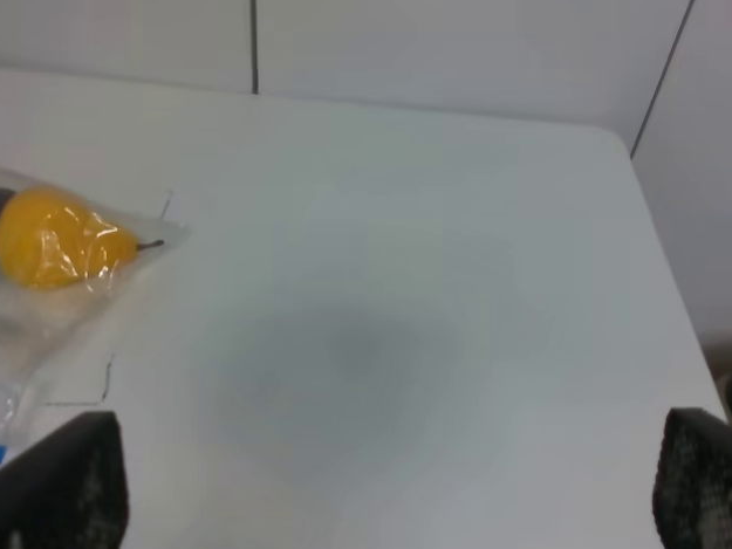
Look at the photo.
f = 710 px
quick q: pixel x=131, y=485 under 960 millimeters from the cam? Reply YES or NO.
YES
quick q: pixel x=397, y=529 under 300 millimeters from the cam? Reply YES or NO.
NO
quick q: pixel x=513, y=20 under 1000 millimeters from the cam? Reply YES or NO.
YES
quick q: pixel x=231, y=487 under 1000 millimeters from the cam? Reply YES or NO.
YES
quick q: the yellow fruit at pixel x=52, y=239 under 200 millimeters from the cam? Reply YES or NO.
NO
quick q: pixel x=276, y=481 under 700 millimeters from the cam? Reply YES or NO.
YES
